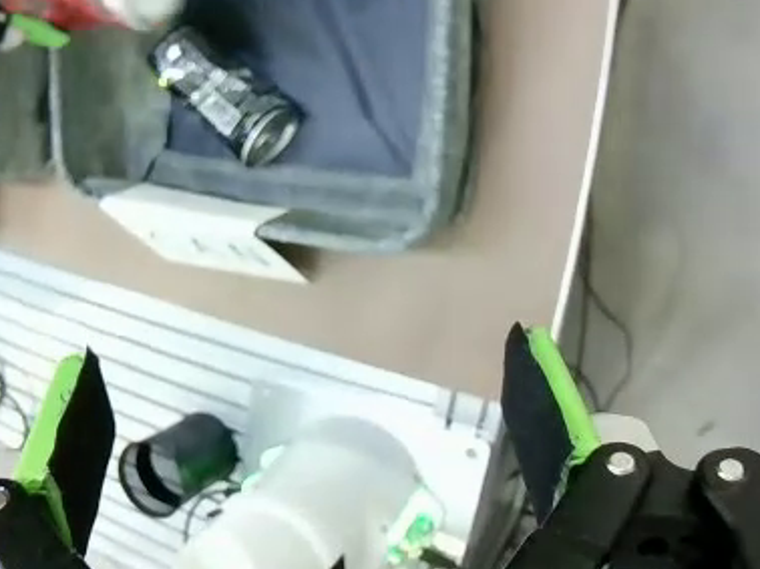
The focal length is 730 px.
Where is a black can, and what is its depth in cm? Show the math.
Location: (246, 109)
Endpoints: (167, 37), (284, 148)
Size in the image = √((284 - 167)² + (148 - 37)²) = 161 px
Actual size ≈ 11.9 cm
Distance from the camera = focal length · actual size / size in the image = 730 · 11.9 / 161 = 54.0 cm
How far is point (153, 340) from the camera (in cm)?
77.4
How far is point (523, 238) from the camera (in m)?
0.457
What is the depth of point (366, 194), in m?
0.501
